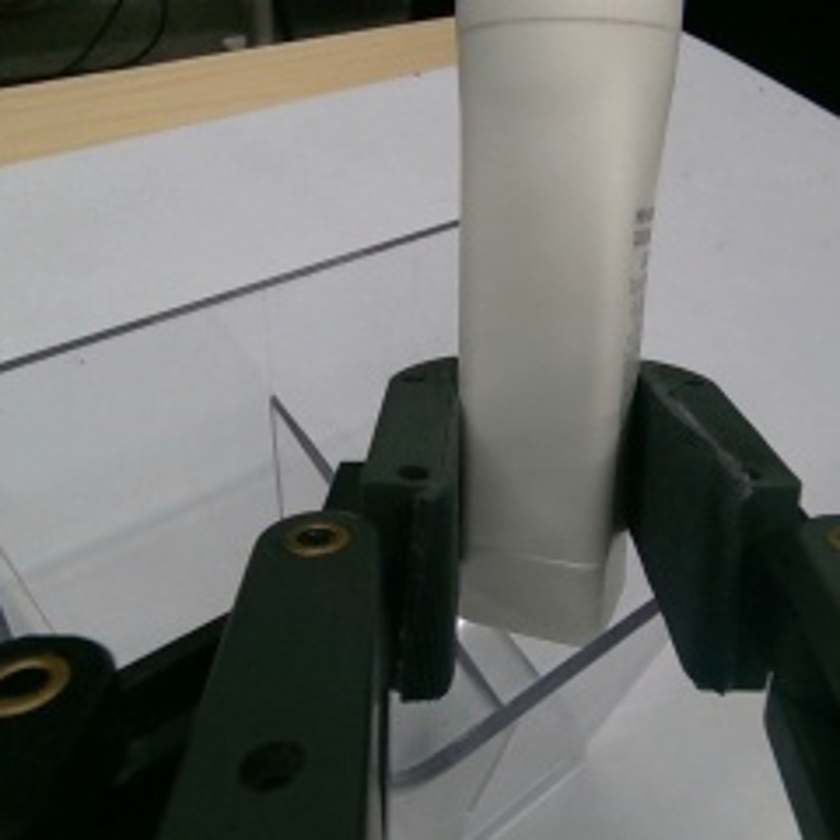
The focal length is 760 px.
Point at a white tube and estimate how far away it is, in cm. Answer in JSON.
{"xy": [561, 61], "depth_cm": 8.1}
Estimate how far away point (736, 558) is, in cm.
7.8
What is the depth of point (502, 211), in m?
0.09
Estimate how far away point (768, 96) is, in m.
0.41
